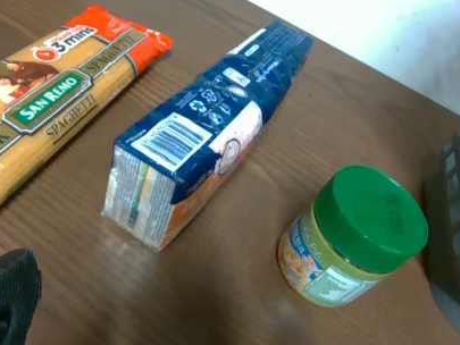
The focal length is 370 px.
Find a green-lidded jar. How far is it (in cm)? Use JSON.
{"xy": [357, 236], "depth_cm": 21.1}
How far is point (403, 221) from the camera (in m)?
0.226
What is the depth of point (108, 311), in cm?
21.5
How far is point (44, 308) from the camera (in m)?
0.205
